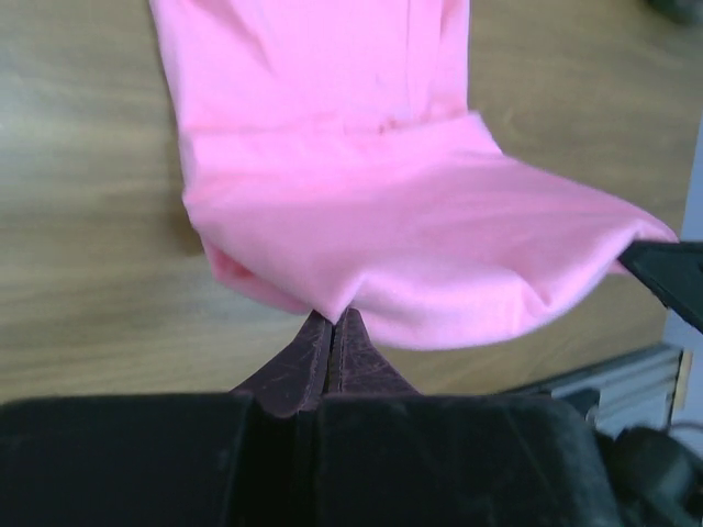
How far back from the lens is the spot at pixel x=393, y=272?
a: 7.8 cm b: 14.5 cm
b: 14.5 cm
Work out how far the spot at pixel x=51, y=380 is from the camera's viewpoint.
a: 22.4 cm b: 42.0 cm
a: 22.4 cm
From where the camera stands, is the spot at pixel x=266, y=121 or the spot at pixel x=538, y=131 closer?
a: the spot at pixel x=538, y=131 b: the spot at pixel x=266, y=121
b: the spot at pixel x=266, y=121
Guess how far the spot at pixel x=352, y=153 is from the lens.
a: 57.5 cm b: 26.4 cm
b: 26.4 cm
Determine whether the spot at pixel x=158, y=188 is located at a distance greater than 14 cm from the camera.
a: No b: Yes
b: Yes
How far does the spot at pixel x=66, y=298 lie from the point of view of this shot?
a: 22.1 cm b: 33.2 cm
a: 22.1 cm
